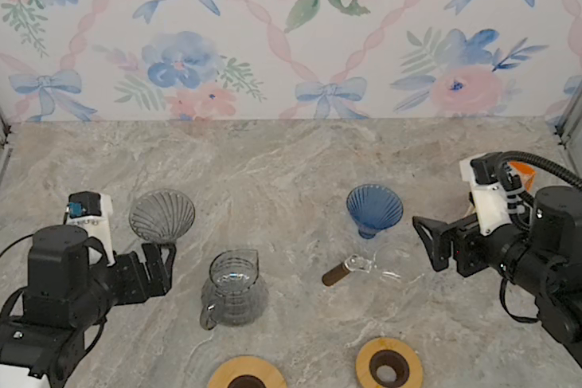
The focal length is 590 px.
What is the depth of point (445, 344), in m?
0.936
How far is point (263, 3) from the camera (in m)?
1.056
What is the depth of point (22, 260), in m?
1.027
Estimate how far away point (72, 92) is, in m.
1.197
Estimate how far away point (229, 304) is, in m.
0.914
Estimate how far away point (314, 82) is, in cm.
118.7
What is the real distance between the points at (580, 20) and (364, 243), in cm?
56.3
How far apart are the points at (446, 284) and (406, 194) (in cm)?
20.2
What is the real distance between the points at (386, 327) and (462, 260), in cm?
28.3
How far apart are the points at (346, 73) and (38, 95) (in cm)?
62.1
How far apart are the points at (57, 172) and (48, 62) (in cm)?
21.2
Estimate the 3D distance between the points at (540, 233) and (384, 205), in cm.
43.6
